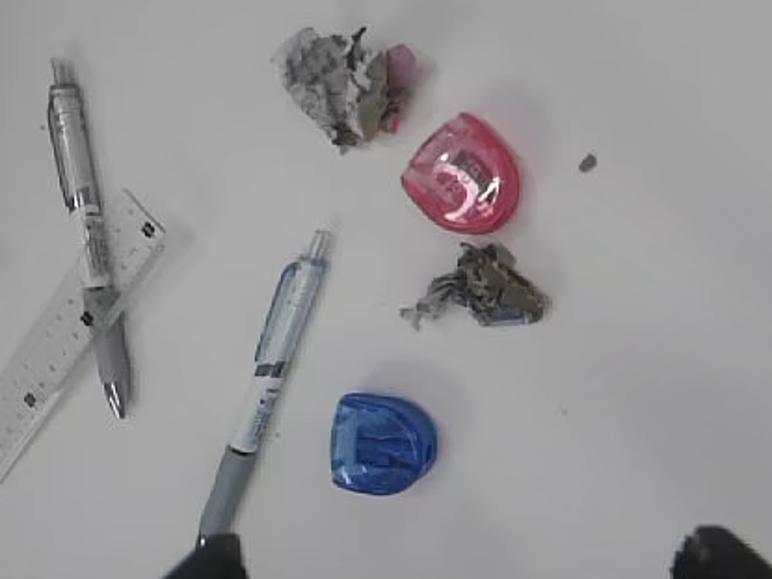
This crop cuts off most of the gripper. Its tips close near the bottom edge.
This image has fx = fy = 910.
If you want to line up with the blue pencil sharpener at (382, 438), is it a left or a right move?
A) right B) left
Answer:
B)
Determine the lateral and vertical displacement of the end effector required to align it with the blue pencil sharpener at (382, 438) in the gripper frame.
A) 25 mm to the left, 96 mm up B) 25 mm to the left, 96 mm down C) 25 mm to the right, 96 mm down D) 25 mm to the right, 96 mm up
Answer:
B)
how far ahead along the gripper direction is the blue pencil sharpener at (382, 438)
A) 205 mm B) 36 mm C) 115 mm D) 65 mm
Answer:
A)
